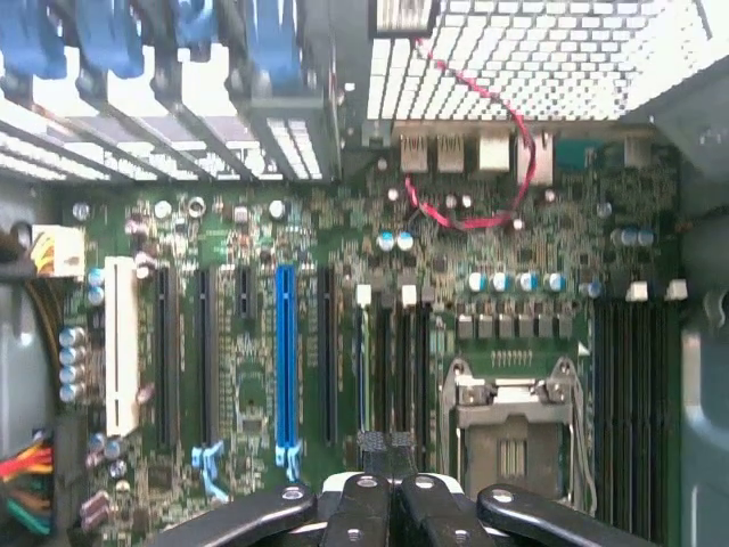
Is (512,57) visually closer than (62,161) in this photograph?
Yes

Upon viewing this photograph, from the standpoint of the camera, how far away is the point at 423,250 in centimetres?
23.6

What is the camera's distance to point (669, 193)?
24.0cm

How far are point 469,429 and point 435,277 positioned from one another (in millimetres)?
81

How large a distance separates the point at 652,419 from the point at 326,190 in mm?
212

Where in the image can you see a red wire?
[482,221]

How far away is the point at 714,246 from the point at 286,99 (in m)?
0.217

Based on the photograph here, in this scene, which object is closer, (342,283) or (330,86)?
(330,86)

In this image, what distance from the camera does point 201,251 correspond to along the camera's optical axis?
23.3 cm

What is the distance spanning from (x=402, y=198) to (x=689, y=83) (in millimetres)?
126

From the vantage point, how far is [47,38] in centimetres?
11.2

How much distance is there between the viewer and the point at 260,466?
9.19 inches

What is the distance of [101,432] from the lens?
0.749 feet

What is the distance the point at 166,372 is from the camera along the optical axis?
22.3 cm

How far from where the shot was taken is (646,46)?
0.133 m

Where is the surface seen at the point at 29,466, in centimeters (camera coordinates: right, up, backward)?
(-14.9, -8.4, -19.7)

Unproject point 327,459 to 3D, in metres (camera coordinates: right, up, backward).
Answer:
(-0.019, -0.095, -0.235)

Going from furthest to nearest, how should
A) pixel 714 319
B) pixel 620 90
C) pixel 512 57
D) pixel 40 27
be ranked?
pixel 714 319, pixel 620 90, pixel 512 57, pixel 40 27

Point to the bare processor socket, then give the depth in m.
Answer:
[510, 438], 0.234 m
